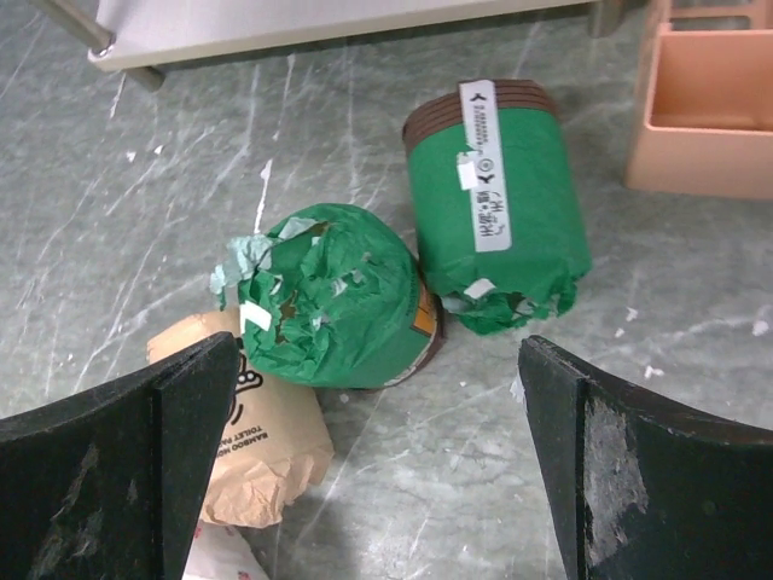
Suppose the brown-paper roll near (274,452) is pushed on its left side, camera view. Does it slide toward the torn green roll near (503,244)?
yes
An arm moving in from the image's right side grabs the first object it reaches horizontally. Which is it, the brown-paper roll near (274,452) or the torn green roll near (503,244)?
the torn green roll
